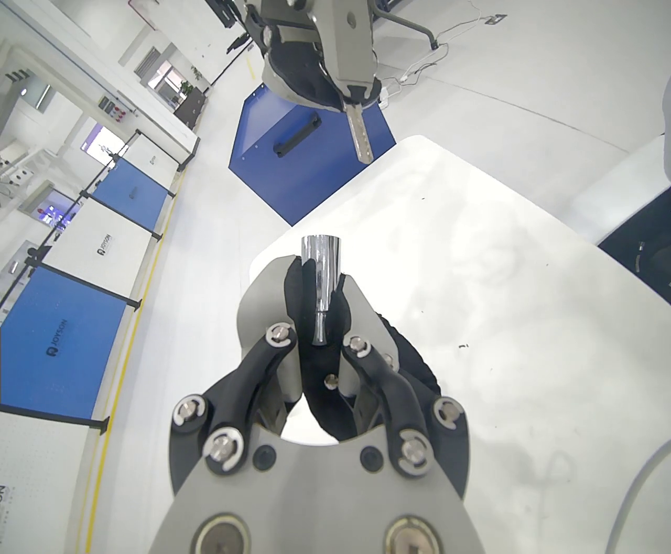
How far would I have to move to get from point column 538, row 230 to the white table located at column 472, row 253 in a straight line (millimetres)? No need to be exact.

92 mm.

How far would I have to move to get from the blue box located at column 292, row 142 to the lock located at column 320, row 273 in a straight line (millimetres)? No need to be exact.

628 mm.

How far would I have to move to get from point column 152, row 421 to point column 244, row 392 in a straight line (millimetres)? No need to be exact.

2368 mm.

How far would I have to move to get from point column 218, row 416 to point column 196, row 483 in a straight line (millimetres)? No need to be exact.

15 mm.

